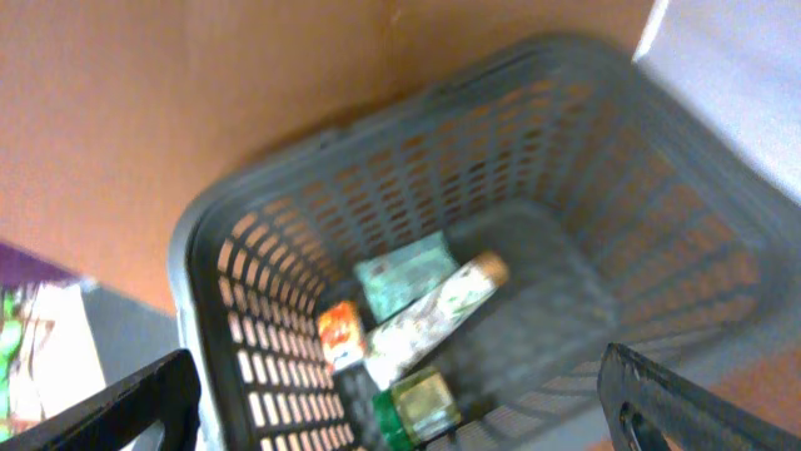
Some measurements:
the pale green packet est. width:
6.8 cm.
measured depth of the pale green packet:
53.1 cm.
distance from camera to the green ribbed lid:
45.2 cm.
